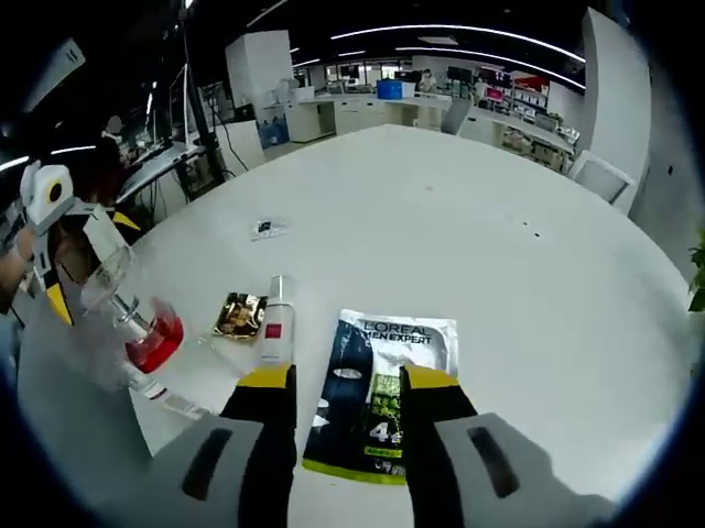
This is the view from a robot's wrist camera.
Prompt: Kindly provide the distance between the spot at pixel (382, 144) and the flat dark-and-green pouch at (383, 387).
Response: 67.6 centimeters

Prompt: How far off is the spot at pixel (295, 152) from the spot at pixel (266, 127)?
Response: 331.0 centimeters

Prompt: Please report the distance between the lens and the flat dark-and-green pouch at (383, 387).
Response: 17.1 centimeters

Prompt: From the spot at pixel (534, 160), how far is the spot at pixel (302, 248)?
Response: 393.0 centimeters

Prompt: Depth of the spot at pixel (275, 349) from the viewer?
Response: 17.8 centimeters

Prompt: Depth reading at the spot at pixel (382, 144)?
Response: 64.9 centimeters

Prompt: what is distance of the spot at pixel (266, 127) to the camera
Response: 311.9 centimeters

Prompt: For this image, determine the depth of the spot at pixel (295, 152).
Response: 66.3 centimeters

